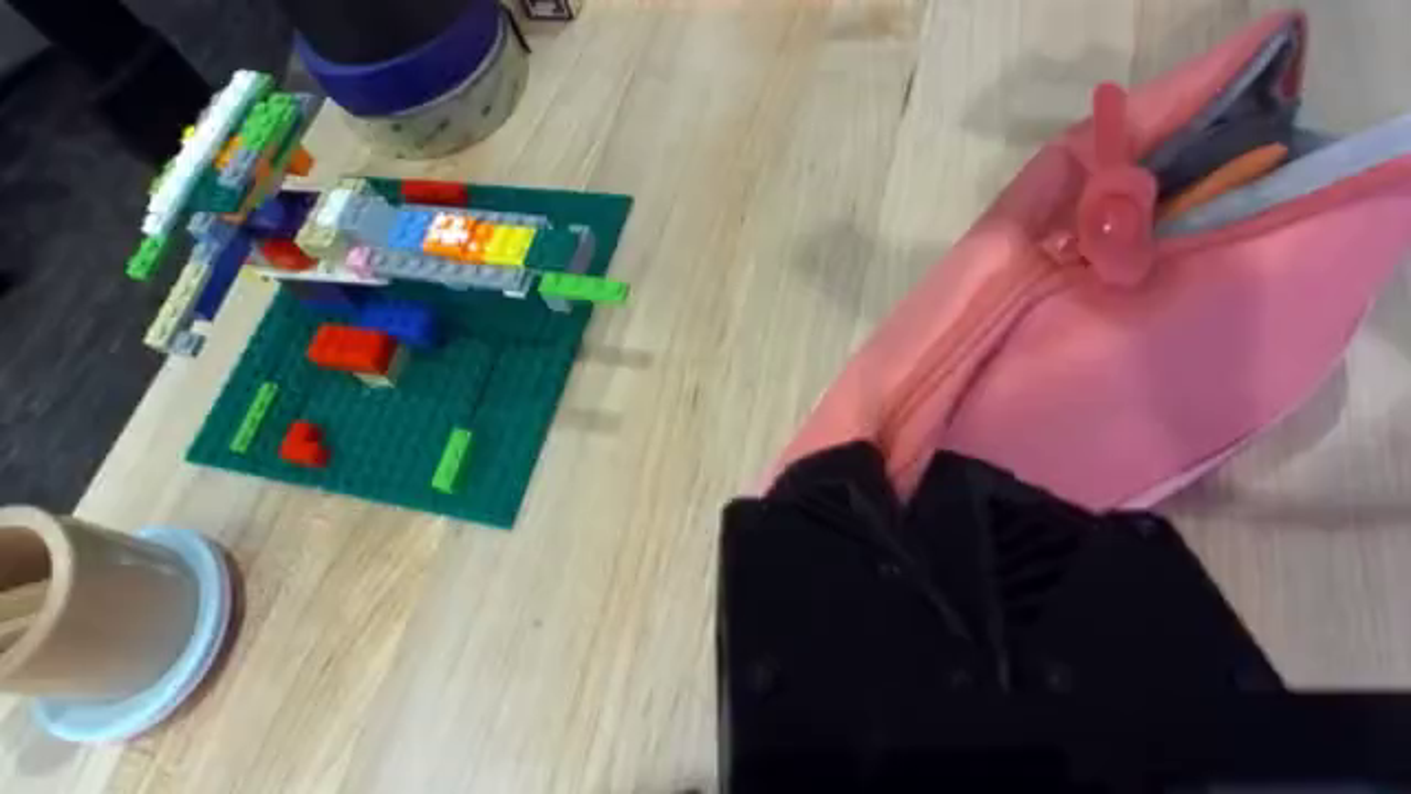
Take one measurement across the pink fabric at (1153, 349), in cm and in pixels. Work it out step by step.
Actual size ≈ 10.1 cm
Edges: (992, 204), (1251, 438)
Apparent size = √((1251 − 992)² + (438 − 204)²) = 349 px
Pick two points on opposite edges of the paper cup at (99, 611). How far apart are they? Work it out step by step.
Actual size ≈ 5.7 cm
Edges: (99, 530), (99, 698)
Apparent size = 698 − 530 = 168 px
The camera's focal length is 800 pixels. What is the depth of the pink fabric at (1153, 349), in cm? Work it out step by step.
Distance = focal length × actual size ÷ apparent size = 800 × 10.1 ÷ 349 = 23.2 cm
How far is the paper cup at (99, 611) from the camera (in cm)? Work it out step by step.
Distance = focal length × actual size ÷ apparent size = 800 × 5.7 ÷ 168 = 27.1 cm
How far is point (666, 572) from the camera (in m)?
0.283
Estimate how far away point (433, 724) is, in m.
0.275
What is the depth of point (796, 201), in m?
0.346
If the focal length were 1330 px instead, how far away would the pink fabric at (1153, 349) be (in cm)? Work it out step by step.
Distance = focal length × actual size ÷ apparent size = 1330 × 10.1 ÷ 349 = 38.5 cm
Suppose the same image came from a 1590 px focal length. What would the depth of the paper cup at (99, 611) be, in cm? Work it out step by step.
Distance = focal length × actual size ÷ apparent size = 1590 × 5.7 ÷ 168 = 53.9 cm
